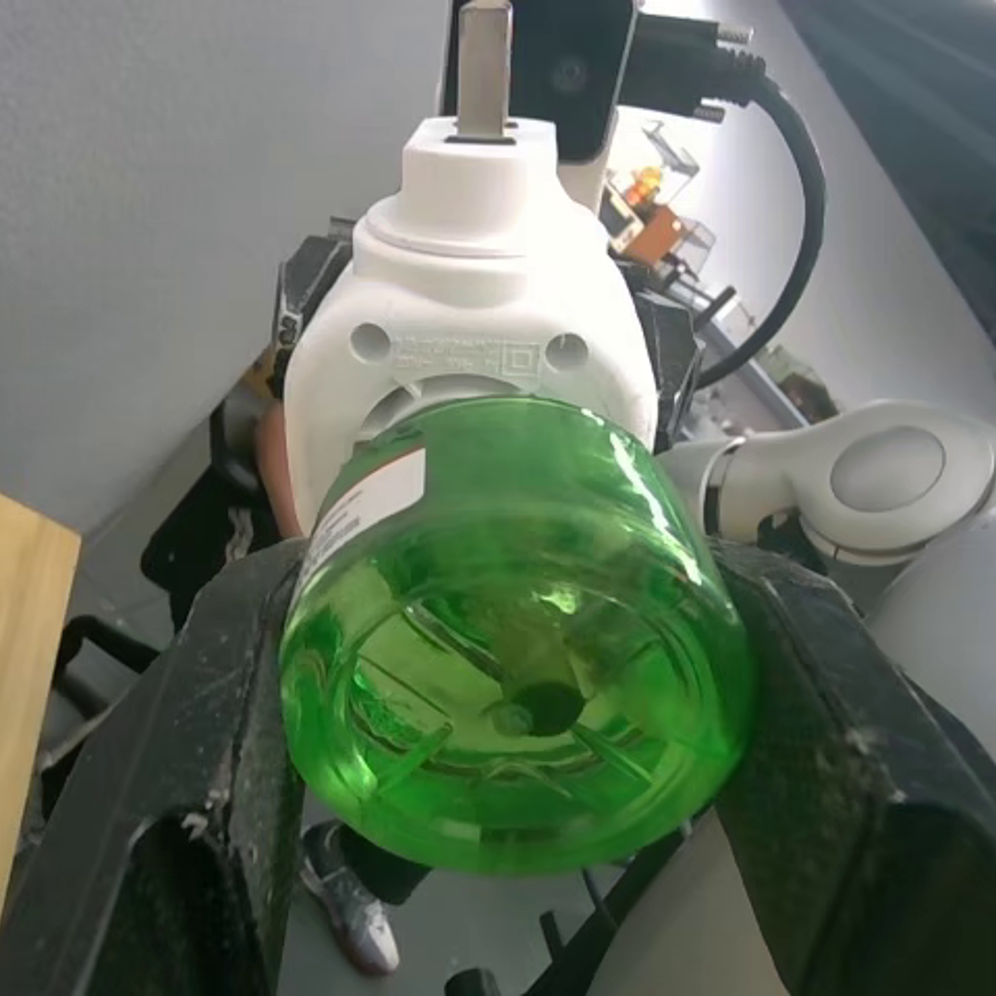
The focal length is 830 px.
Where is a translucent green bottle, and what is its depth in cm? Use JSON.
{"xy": [517, 658], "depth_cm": 7.6}
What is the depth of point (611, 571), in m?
0.07
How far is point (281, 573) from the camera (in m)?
0.08
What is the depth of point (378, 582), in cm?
7.2
